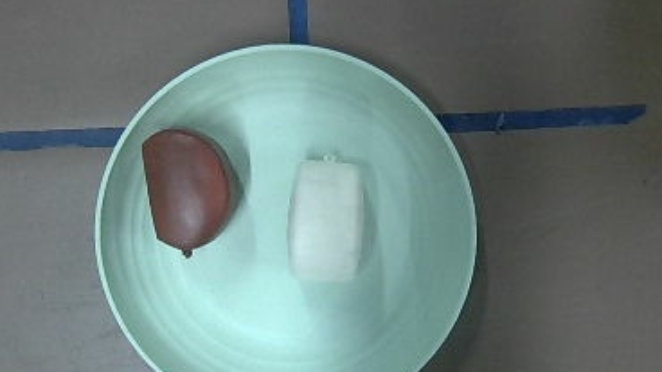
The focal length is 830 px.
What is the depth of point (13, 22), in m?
0.45
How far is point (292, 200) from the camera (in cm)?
44.0
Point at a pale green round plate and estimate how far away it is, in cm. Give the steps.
Position in the image: (261, 345)
Edges: (96, 233), (475, 233)
Size in the image = 475 - 96 = 379 px
Physical size ~ 20.0 cm
Distance = focal length * physical size / size in the image = 830 * 20.0 / 379 = 43.8 cm
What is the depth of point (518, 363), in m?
0.47
